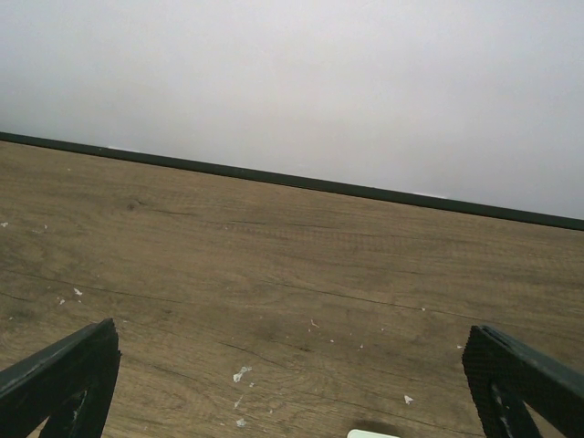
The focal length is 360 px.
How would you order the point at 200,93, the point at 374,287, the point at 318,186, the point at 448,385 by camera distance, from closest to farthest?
the point at 448,385, the point at 374,287, the point at 200,93, the point at 318,186

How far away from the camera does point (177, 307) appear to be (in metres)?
0.430

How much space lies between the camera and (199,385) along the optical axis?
0.373m

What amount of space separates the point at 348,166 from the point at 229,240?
21.8 centimetres

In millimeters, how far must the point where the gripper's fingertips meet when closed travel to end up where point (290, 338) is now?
326

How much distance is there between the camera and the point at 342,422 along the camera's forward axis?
1.147 feet

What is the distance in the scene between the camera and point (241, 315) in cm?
42.2

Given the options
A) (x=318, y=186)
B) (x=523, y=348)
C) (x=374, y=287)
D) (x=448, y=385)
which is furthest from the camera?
(x=318, y=186)

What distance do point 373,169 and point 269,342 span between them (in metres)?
0.306

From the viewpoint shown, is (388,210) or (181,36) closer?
(181,36)

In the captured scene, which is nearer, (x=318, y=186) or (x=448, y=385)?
(x=448, y=385)

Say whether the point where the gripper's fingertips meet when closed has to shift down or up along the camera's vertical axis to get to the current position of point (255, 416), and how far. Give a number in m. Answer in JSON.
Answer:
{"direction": "down", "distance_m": 0.164}

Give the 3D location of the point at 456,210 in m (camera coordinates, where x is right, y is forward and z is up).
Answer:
(0.257, 0.546, 0.013)

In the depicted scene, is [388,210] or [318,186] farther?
[318,186]

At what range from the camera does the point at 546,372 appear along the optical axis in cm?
6.6

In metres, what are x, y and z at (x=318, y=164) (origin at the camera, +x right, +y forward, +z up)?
(0.044, 0.570, 0.087)

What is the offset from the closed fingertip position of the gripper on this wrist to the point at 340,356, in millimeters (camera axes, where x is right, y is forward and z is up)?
(54, 296, -117)

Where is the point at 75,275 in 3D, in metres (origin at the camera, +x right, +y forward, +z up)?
(-0.279, 0.458, -0.073)

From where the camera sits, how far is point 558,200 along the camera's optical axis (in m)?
0.519

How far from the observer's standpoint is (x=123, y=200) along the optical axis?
0.542 meters

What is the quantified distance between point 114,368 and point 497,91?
48.3 cm

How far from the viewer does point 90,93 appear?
563 millimetres

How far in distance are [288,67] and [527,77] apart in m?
0.282

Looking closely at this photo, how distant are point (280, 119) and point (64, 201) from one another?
35.4 centimetres

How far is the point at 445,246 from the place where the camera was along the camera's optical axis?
48.4 centimetres

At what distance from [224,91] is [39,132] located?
0.406 meters

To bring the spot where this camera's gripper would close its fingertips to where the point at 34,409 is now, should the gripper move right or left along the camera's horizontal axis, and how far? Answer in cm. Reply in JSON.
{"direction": "left", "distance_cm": 5.0}
